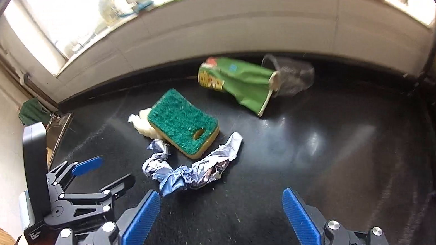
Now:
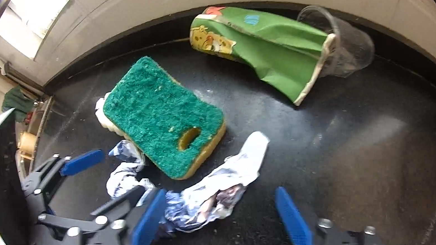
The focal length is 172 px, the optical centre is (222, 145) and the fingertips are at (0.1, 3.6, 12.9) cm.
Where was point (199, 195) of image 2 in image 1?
[204, 166]
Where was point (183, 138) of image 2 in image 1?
[195, 134]
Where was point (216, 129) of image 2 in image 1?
[213, 129]
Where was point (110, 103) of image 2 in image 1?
[153, 114]
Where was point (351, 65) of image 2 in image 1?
[297, 87]
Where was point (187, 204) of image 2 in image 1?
[195, 172]
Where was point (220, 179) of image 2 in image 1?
[216, 157]
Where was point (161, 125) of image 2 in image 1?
[183, 126]
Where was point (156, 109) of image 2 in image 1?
[180, 118]
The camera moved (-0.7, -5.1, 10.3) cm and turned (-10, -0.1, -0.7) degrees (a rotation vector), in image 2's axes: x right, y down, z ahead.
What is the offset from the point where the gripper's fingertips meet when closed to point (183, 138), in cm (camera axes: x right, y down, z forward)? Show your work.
In image 1: (195, 134)
Lens distortion: small
With the camera's turn undone = (195, 134) rotated by (10, 0.1, 0.7) degrees = (195, 103)
Disparity in y = 103 - 138 = -35 px
Pixels from centre = 103 - 145 = -42 px
Depth = (focal length * move down - pixels from centre * move ahead) / disparity = (172 * (-5.1) - (-42) * 10.3) / (-35) = (-877.2 - (-432.6)) / (-35) = -444.6 / (-35) = 12.7 cm
Right of the camera = (x - centre x) * depth / focal length = (183 - 222) * 12.7 / 172 = -2.9 cm
Down from the camera = (y - centre y) * depth / focal length = (138 - 145) * 12.7 / 172 = -0.5 cm
Offset = (right, down, depth) - fingertips = (-2.9, -0.5, 12.7) - (0.1, 3.6, 12.9) = (-3.0, -4.1, -0.2) cm
Is that point where the fingertips would close? no
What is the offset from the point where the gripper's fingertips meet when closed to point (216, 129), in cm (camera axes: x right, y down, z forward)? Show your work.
In image 1: (213, 129)
Lens distortion: small
With the camera's turn undone = (213, 129) rotated by (10, 0.1, 0.7) degrees = (213, 98)
Disparity in y = 98 - 129 = -31 px
Pixels from centre = 98 - 145 = -47 px
Depth = (focal length * move down - pixels from centre * move ahead) / disparity = (172 * (-5.1) - (-47) * 10.3) / (-31) = (-877.2 - (-484.1)) / (-31) = -393.1 / (-31) = 12.7 cm
Right of the camera = (x - centre x) * depth / focal length = (216 - 222) * 12.7 / 172 = -0.4 cm
Down from the camera = (y - centre y) * depth / focal length = (129 - 145) * 12.7 / 172 = -1.2 cm
Offset = (right, down, depth) - fingertips = (-0.4, -1.2, 12.7) - (0.1, 3.6, 12.9) = (-0.5, -4.8, -0.2) cm
Is that point where the fingertips would close? no
